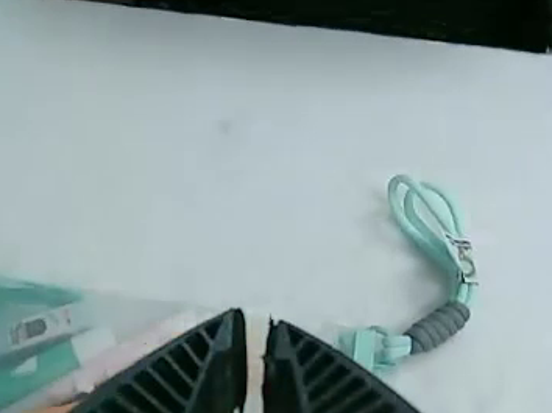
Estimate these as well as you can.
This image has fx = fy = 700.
* **the point at (220, 276) depth value:** 0.40 m.
* **the point at (292, 56) to the point at (86, 243) dist:** 0.20 m.
* **Euclidean distance the point at (220, 276) to the stationery at (39, 376):** 0.11 m.
* **the point at (19, 175) to the point at (265, 187) dist:** 0.16 m.
* **distance from the point at (127, 94) to the point at (381, 67):** 0.18 m.
* **the point at (292, 56) behind the stationery at (39, 376) (depth):** 0.15 m.
* **extra depth of the point at (381, 67) over the point at (86, 243):** 0.08 m.
